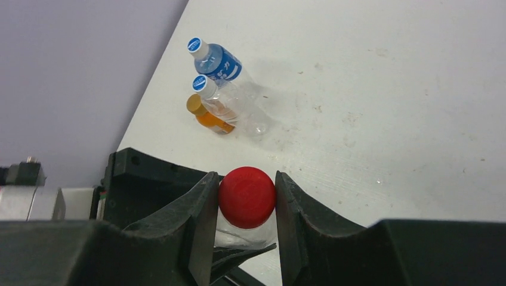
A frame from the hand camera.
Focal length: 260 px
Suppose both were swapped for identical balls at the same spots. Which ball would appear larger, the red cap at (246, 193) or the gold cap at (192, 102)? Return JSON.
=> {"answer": "the red cap"}
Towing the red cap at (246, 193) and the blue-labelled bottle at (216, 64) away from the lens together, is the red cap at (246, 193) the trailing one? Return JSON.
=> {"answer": "yes"}
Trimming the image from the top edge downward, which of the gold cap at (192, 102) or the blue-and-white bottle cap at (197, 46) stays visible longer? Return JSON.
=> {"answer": "the gold cap"}
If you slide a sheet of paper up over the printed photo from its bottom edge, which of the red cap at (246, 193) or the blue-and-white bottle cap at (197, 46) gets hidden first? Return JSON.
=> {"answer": "the red cap"}
